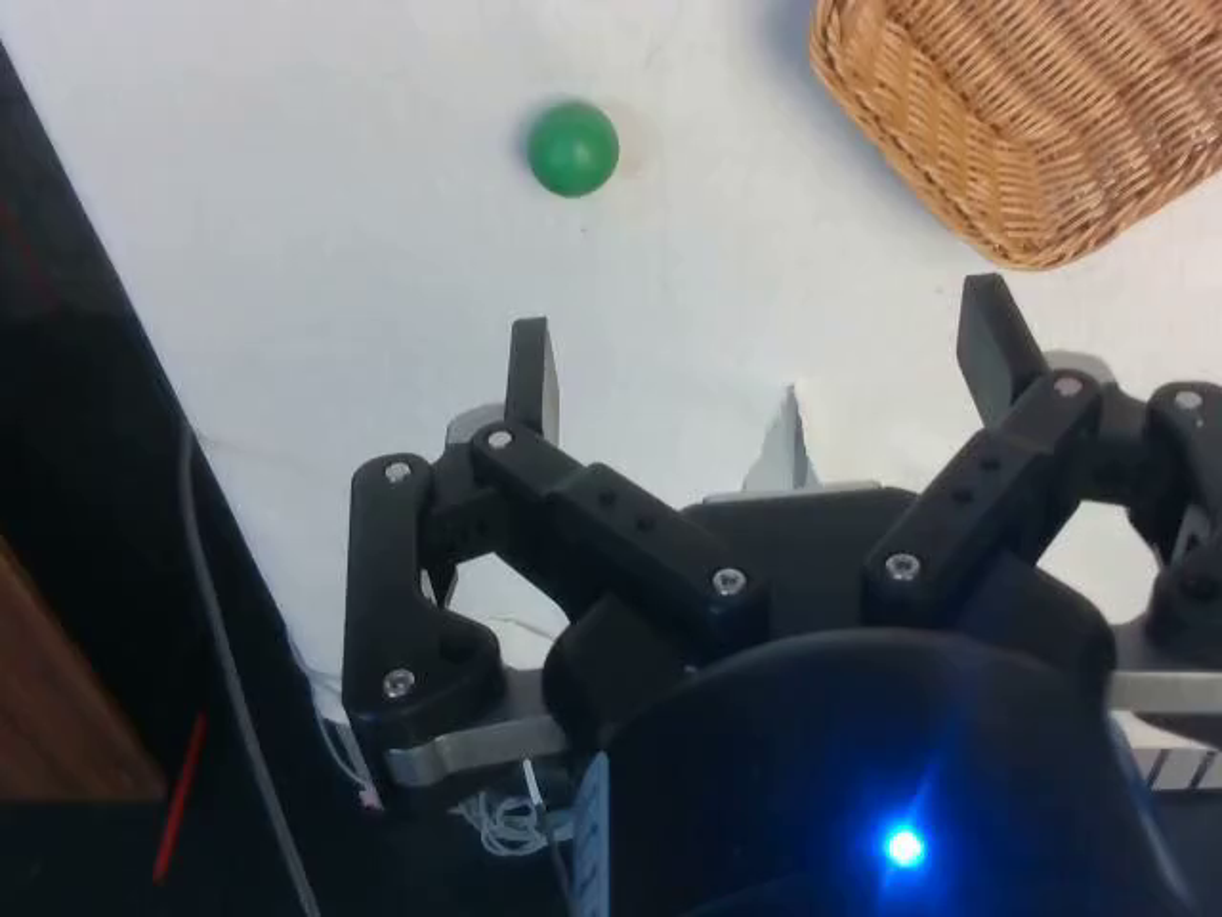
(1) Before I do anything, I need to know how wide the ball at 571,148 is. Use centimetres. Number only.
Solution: 4.4
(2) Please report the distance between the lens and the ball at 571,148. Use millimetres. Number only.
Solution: 542
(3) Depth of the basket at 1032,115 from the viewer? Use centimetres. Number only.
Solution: 55.2
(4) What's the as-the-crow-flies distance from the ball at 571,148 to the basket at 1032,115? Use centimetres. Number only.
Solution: 21.8
